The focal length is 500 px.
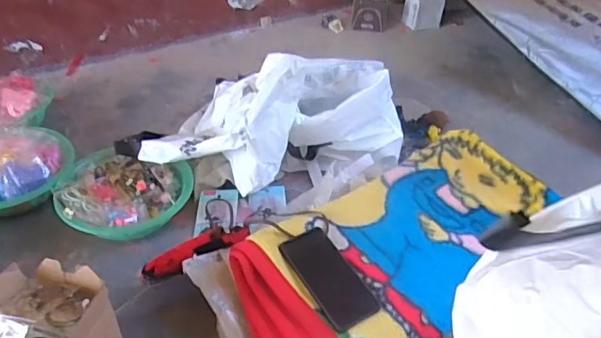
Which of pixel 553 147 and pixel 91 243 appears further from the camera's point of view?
pixel 553 147

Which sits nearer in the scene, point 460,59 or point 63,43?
point 63,43

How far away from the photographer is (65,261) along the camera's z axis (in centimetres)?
84.8

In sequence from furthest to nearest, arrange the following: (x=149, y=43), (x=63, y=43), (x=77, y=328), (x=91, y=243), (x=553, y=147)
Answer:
(x=149, y=43) > (x=63, y=43) > (x=553, y=147) > (x=91, y=243) > (x=77, y=328)

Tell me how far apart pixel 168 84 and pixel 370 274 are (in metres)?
0.827

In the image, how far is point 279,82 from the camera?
36.04 inches

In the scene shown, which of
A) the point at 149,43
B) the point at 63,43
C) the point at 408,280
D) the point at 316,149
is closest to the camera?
the point at 408,280

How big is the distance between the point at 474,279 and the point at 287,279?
398 millimetres

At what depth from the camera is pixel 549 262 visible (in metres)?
0.332

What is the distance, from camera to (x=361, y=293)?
2.416 ft

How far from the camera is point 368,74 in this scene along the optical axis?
3.533 ft

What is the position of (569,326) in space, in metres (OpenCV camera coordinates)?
(0.162, 0.095, 0.302)

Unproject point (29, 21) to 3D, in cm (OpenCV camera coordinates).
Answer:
(-68.8, -37.5, 124.0)

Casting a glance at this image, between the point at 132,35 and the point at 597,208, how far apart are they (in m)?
1.316

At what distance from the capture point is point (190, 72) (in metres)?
1.380

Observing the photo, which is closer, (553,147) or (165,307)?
(165,307)

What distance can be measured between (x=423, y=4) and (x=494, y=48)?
269mm

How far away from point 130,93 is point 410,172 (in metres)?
0.763

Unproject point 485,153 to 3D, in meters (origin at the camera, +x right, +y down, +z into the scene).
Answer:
(0.330, -0.028, 0.894)

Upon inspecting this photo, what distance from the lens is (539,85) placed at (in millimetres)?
1446

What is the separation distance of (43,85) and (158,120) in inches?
11.17

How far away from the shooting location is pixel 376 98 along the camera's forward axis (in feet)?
3.423

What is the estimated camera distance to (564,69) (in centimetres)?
130.5
